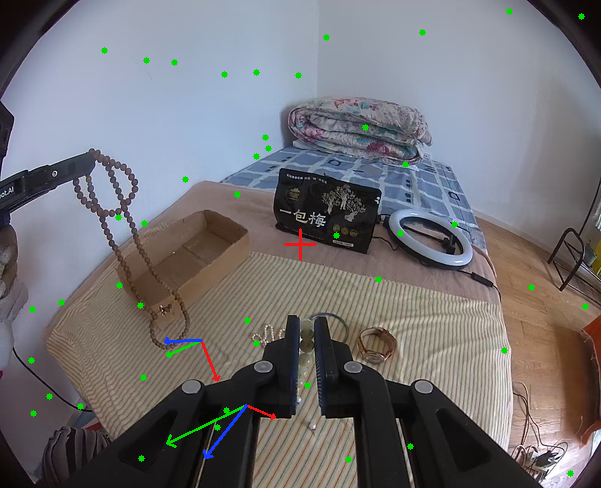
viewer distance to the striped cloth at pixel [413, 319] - 36.9 centimeters
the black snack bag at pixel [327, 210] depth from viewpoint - 49.6 centimeters
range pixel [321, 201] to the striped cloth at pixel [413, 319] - 30.9 centimeters
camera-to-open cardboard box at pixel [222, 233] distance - 51.6 centimeters
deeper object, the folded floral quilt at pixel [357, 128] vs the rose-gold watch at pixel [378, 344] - the folded floral quilt
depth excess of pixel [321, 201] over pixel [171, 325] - 14.4 centimeters
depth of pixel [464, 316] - 36.3 centimeters
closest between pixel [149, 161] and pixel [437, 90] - pixel [149, 161]
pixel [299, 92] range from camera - 113.7 centimeters
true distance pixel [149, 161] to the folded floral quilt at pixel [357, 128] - 95.0 centimeters
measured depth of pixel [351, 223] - 47.9 centimeters
